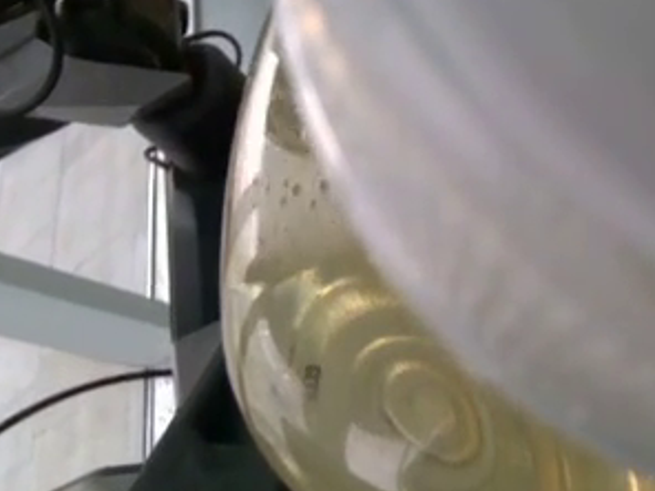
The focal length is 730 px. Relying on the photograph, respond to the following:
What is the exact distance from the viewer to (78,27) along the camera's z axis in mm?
440

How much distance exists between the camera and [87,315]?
1700mm

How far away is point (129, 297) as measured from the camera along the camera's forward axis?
177.1cm

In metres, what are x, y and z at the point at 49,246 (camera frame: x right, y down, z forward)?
(-0.813, 0.004, 2.367)

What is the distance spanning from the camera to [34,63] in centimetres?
44.7

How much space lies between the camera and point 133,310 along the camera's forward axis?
5.812 feet

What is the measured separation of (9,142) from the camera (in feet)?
1.62

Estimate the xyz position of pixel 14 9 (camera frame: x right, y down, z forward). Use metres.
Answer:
(-0.168, -0.130, 0.438)

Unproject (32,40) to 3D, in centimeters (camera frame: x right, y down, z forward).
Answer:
(-16.2, -11.5, 44.5)

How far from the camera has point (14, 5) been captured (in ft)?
1.43

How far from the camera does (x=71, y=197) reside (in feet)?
7.94

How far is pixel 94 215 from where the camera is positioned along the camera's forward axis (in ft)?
7.57
